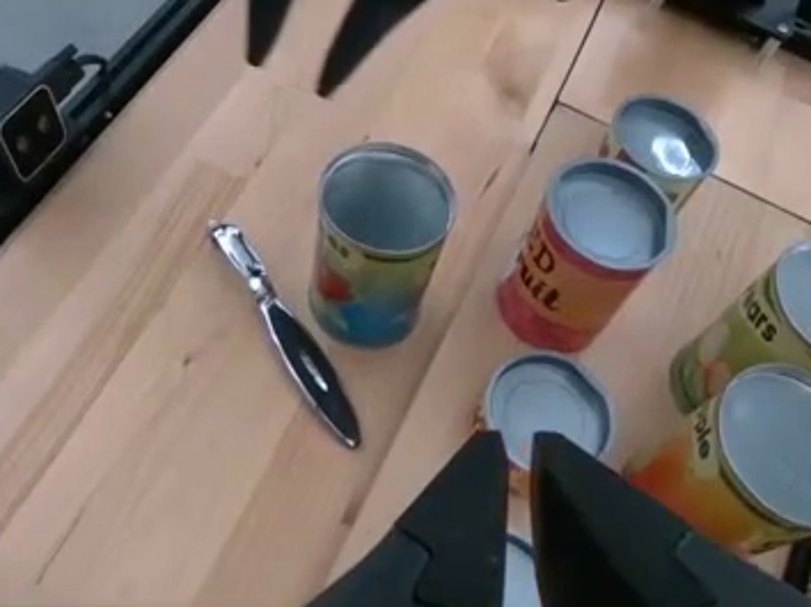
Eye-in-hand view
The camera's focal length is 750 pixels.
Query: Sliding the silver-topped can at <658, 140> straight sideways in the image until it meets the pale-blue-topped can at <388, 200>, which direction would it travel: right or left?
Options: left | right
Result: left
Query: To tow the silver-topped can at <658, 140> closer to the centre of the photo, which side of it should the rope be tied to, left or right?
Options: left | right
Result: left
